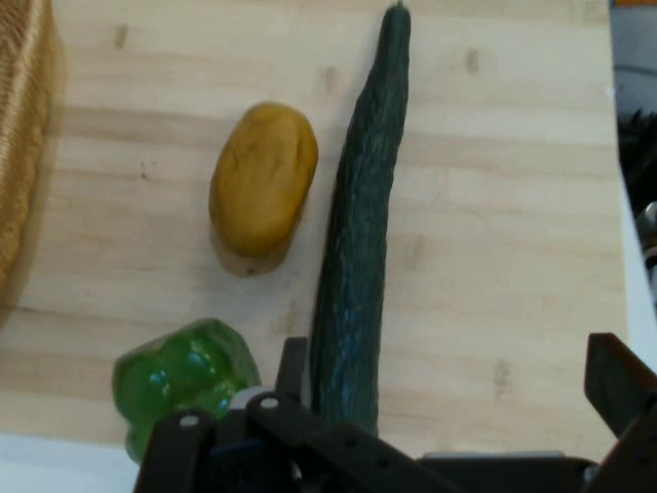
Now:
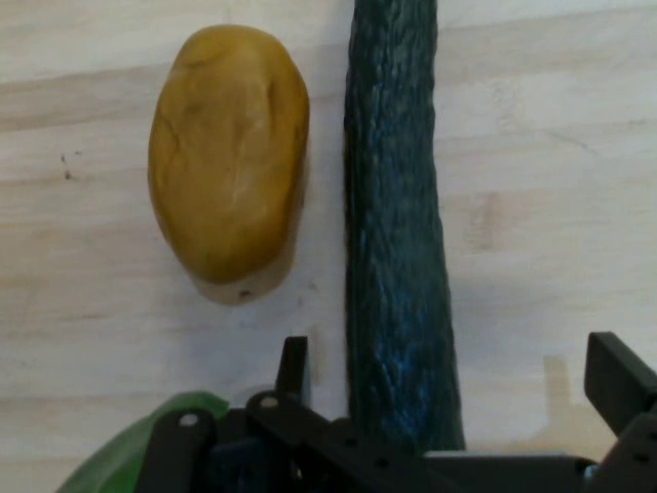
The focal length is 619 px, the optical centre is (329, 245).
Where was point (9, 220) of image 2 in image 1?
[97, 197]
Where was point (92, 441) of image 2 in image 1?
[130, 351]
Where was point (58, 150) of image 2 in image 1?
[139, 158]
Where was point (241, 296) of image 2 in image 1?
[248, 272]
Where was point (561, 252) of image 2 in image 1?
[456, 278]
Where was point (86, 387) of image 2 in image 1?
[132, 316]
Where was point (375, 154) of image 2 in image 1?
[353, 195]
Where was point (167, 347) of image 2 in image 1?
[193, 298]
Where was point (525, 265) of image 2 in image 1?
[433, 283]
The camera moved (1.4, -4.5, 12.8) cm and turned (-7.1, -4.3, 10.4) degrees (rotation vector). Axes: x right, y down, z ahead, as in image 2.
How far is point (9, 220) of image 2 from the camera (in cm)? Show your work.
Same point in image 1: (97, 197)
Lens distortion: small
With the camera's turn undone = (97, 197) rotated by (7.1, 4.3, -10.4) degrees = (134, 160)
Parallax in x = 134 - 9 = 125 px
Pixels from centre = 134 - 329 = -195 px
Depth = (focal length * move right - pixels from centre * move ahead) / parallax = (619 * 1.4 - (-195) * 12.8) / 125 = (866.6 - (-2496)) / 125 = 3362.6 / 125 = 26.9 cm
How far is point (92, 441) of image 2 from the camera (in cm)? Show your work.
Same point in image 1: (130, 351)
Lens distortion: small
With the camera's turn undone = (130, 351) rotated by (7.1, 4.3, -10.4) degrees = (197, 301)
Parallax in y = 301 - 441 = -140 px
Pixels from centre = 301 - 245 = 56 px
Depth = (focal length * move down - pixels from centre * move ahead) / parallax = (619 * (-4.5) - 56 * 12.8) / (-140) = (-2785.5 - 716.8) / (-140) = -3502.3 / (-140) = 25.0 cm
